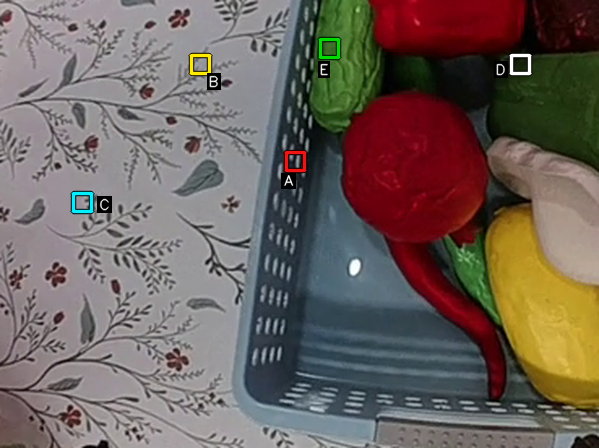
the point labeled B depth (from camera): 14.4 inches.
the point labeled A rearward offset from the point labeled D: 1.6 inches.
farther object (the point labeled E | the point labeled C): The point labeled C.
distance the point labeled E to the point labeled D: 4.0 inches.
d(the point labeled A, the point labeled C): 6.4 inches.
